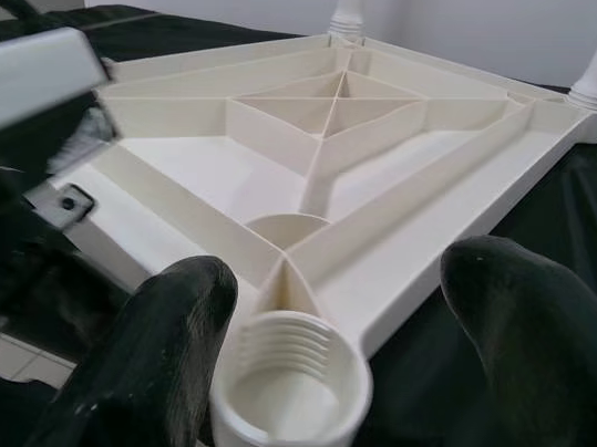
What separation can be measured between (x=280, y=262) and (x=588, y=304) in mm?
125

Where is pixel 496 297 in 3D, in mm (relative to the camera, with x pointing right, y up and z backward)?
(36, -13, -80)

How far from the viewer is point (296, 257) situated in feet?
0.609

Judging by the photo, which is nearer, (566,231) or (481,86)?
(566,231)

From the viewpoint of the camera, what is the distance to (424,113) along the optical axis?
423 millimetres

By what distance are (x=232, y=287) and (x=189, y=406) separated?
0.033 meters

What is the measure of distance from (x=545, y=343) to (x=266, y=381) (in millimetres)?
107

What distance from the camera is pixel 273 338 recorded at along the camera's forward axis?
0.510ft

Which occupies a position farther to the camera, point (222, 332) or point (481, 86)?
point (481, 86)

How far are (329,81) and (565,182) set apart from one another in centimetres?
25.9

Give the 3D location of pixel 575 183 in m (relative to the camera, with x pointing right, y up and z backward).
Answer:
(0.235, 0.034, -0.376)

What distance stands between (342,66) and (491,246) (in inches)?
20.68

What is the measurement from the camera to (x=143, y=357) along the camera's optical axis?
61 millimetres

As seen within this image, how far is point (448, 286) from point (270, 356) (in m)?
0.078

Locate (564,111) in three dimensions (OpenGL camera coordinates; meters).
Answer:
(0.255, 0.108, -0.425)

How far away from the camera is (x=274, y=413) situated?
0.474 ft

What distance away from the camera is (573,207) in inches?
13.45

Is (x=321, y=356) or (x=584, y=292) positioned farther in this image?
(x=321, y=356)

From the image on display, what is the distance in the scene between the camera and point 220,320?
9.5 cm

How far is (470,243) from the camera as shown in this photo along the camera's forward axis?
0.093m

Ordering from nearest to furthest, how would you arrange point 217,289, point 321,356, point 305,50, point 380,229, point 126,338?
point 126,338 → point 217,289 → point 321,356 → point 380,229 → point 305,50

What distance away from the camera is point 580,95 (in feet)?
1.390

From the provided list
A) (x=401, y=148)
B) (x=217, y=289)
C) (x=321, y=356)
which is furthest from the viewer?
(x=401, y=148)
